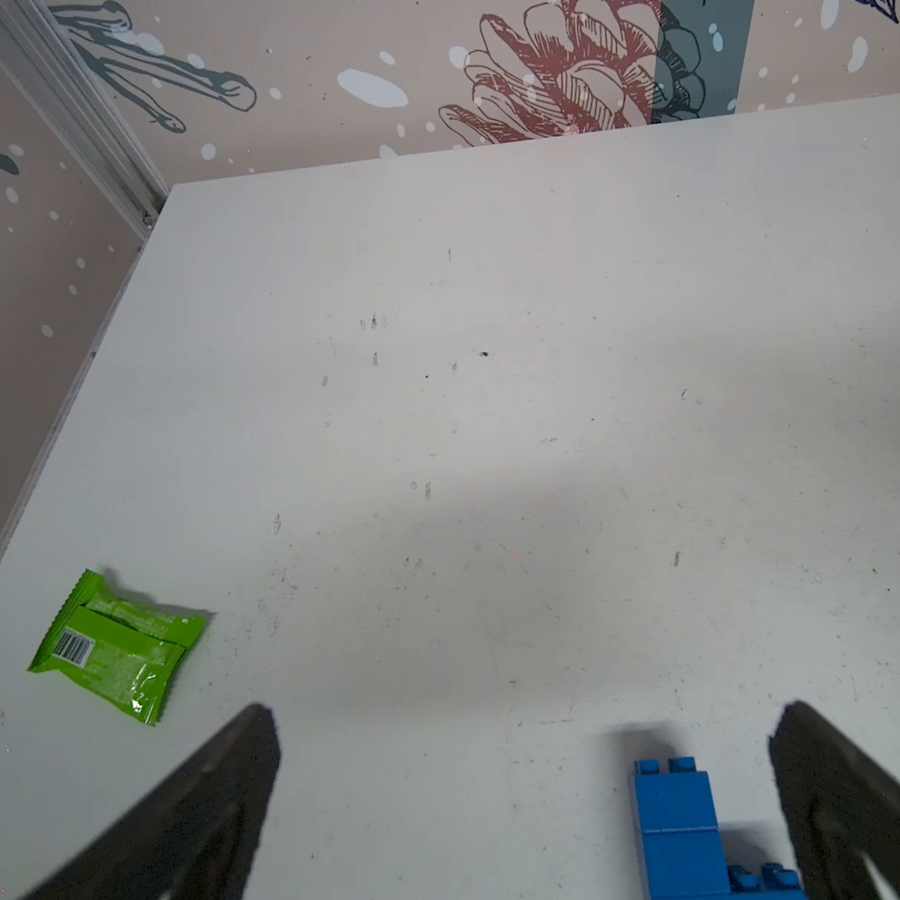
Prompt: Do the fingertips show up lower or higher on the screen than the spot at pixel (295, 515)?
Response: lower

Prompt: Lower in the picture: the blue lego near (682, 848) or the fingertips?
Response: the blue lego near (682, 848)

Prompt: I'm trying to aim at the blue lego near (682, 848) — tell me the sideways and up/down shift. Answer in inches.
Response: 2.6 to the right, 5.6 down

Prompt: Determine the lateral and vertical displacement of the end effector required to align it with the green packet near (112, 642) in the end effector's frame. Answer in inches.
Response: 8.9 to the left, 5.2 down

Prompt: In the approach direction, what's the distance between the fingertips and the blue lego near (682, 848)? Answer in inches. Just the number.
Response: 2.0

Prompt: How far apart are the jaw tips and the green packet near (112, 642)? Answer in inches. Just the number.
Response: 11.7

